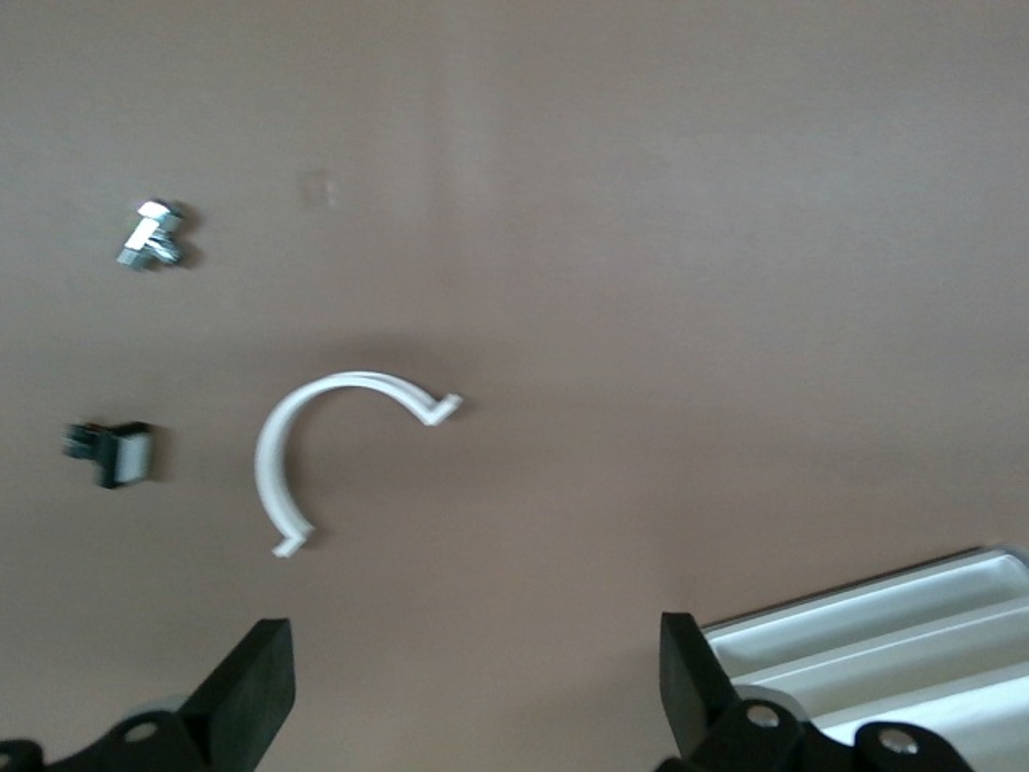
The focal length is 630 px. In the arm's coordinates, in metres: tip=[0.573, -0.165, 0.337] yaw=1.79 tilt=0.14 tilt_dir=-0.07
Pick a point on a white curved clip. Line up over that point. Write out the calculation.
White curved clip: at (269, 459)
Where the gripper would land: (523, 376)
Error right in the image ≈ -0.207 m
Error up in the image ≈ -0.063 m
Image right, in the arm's axes = (cos(yaw), sin(yaw)) = (cos(1.79), sin(1.79)) = (-0.217, 0.976)
Image up, in the arm's axes = (-sin(yaw), cos(yaw)) = (-0.976, -0.217)
Move = error right × image right + error up × image up = -0.207 × (-0.217, 0.976) + (-0.063) × (-0.976, -0.217) = (0.106, -0.188) m
Target = tip + move = (0.573, -0.165) + (0.106, -0.188) = (0.679, -0.353) m
Distance to move = √(0.106² + (-0.188)²) = 0.216 m
Lined up before moving (within 0.02 m)? 0.216 ≥ 0.02, so no
